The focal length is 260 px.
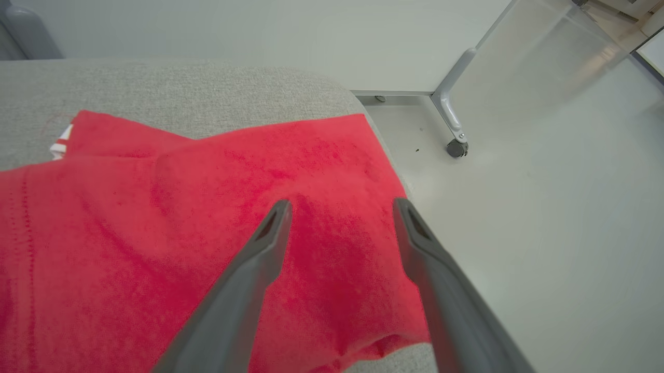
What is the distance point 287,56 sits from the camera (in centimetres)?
54.8

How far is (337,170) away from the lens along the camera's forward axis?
0.512ft

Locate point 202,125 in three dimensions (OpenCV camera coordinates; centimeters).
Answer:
(-9.0, -4.2, 17.7)

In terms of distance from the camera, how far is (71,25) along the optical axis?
0.380 metres

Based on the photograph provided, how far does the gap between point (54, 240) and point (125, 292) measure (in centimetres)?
3.6

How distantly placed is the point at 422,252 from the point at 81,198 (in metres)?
0.139

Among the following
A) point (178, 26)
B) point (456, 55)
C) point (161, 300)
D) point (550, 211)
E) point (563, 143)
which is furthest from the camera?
point (563, 143)

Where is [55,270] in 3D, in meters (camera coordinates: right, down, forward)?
(-0.107, 0.033, 0.093)

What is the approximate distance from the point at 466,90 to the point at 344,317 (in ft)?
3.563

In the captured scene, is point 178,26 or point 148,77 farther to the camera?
point 178,26

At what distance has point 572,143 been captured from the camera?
100.8 centimetres

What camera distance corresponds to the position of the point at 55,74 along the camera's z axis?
164 millimetres

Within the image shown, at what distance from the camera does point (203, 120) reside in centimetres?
18.0

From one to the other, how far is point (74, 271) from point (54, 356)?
3.0 centimetres

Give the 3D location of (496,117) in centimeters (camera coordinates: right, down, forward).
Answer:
(62.3, -25.6, 94.8)

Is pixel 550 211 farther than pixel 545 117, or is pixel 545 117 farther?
pixel 545 117

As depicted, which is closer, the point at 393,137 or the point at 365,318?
the point at 365,318

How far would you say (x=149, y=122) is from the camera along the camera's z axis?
0.165 m

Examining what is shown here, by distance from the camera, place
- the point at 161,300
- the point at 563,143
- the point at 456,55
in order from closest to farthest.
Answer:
the point at 161,300, the point at 456,55, the point at 563,143

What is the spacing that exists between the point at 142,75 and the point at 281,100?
104mm

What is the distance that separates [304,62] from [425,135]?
1.398 feet

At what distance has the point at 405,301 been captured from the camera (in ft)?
0.427

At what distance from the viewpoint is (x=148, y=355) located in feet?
0.310
